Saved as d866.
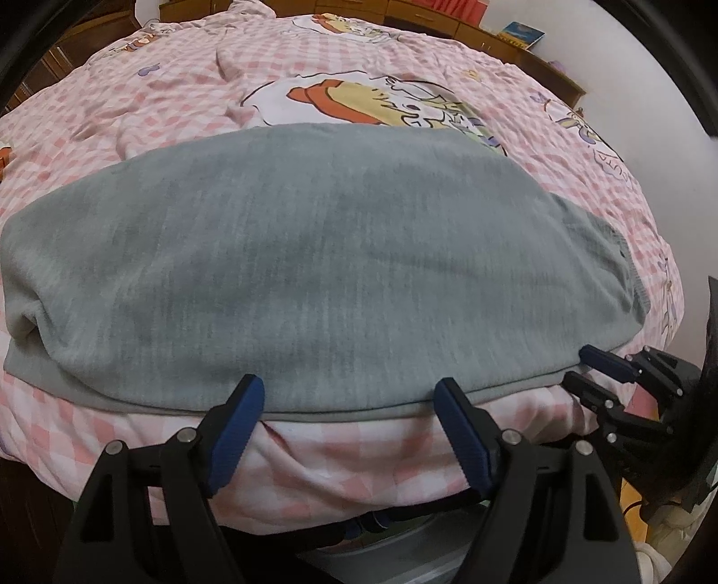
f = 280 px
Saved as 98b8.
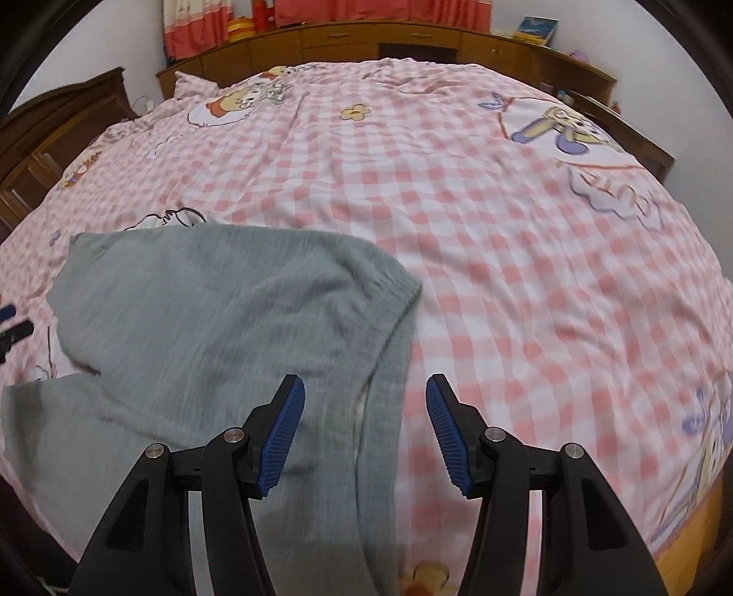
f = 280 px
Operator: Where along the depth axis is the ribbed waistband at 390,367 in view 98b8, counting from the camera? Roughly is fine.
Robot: Estimated at 168 millimeters.
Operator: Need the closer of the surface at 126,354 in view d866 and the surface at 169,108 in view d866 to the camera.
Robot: It's the surface at 126,354 in view d866.
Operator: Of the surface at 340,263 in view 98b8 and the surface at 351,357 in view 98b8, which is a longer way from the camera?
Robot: The surface at 340,263 in view 98b8 is the farther one.
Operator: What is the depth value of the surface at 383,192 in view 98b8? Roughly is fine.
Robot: Roughly 269 millimeters from the viewpoint.
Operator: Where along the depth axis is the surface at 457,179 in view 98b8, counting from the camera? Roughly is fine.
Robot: The camera is 280 millimeters from the surface at 457,179 in view 98b8.
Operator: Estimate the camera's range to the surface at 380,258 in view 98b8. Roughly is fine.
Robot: I'd estimate 208 millimeters.
